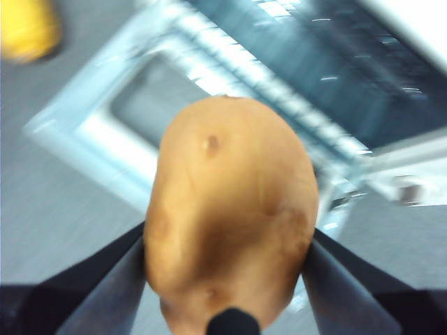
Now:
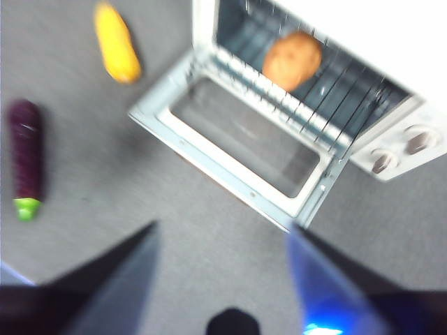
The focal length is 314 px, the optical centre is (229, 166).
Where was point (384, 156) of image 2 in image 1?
[420, 185]
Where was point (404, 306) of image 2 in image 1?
on the gripper
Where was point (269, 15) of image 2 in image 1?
out of view
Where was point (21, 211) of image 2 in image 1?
out of view
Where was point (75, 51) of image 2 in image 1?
out of view
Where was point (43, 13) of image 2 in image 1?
out of view
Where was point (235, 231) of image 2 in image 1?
hidden
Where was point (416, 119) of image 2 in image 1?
out of view
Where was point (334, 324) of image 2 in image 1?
on the gripper
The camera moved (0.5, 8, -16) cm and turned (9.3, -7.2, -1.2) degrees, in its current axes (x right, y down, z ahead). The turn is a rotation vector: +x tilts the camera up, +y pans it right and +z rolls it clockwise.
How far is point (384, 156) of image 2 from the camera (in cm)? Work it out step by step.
Same point in image 1: (420, 185)
Lens distortion: small
Without the rotation = (420, 185) rotated by (-9.3, 7.2, 1.2) degrees = (484, 246)
Parallax in x = 484 - 384 = 100 px
Pixels from centre = 484 - 229 = 255 px
Depth = (focal length × move right - pixels from centre × move ahead) / parallax = (314 × 0.5 - 255 × (-16)) / 100 = (157 - (-4080)) / 100 = 4237 / 100 = 42.4 cm
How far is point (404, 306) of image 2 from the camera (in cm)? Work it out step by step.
Same point in image 1: it moves with the camera, so can't triangulate
Depth ≈ 6.2 cm
